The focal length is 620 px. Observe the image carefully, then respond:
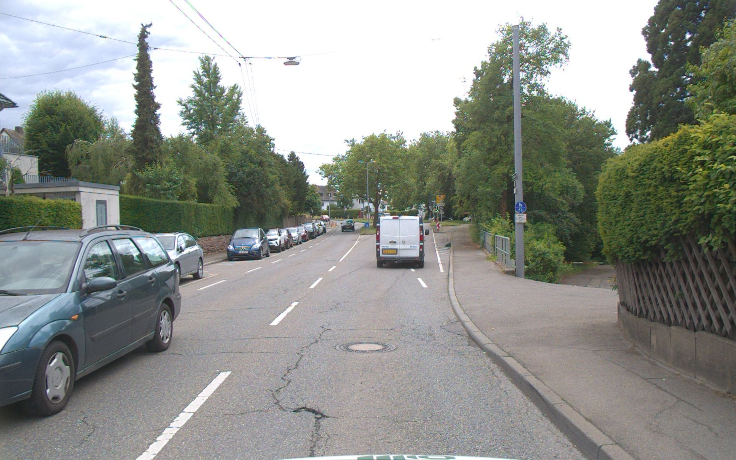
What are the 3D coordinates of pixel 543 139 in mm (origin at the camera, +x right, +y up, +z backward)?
(11292, 5532, -41280)

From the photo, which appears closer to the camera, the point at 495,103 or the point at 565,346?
the point at 565,346

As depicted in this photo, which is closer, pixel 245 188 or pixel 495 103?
pixel 495 103

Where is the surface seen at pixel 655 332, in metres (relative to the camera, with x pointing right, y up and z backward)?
(3.03, -1.09, -6.68)

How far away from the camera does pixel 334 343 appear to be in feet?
25.9

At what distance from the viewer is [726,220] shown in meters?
5.01

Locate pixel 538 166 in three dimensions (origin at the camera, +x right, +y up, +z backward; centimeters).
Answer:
(1133, 392, -4273)

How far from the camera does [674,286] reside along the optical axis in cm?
641

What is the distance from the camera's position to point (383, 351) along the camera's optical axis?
7.41 m

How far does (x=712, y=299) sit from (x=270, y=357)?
176 inches

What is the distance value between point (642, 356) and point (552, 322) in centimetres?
270

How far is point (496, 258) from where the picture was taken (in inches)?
1021

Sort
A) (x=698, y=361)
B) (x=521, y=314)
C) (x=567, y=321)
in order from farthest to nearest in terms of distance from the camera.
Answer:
(x=521, y=314) → (x=567, y=321) → (x=698, y=361)

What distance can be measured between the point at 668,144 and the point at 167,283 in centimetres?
585

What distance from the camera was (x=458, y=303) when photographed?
1213 cm

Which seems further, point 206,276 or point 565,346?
point 206,276

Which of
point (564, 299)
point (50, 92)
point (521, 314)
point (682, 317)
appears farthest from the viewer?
point (50, 92)

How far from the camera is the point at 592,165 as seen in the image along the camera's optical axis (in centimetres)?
5793

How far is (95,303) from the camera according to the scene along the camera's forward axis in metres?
5.79

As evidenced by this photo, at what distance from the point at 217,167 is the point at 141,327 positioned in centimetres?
3376

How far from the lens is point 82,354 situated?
5.50 m

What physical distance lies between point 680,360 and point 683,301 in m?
0.56

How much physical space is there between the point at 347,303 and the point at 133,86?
26427mm
